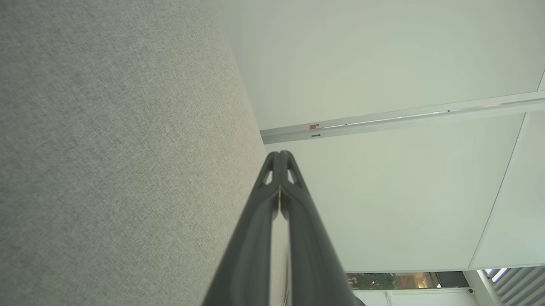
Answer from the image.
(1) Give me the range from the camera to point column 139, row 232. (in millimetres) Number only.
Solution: 171
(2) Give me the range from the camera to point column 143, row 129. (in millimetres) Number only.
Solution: 181
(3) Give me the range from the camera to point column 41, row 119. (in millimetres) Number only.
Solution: 115
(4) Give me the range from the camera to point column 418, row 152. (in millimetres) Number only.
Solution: 771
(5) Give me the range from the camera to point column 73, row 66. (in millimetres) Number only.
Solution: 132
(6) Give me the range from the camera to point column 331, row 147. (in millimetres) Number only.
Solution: 825
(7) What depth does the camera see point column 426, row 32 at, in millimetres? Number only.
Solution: 588
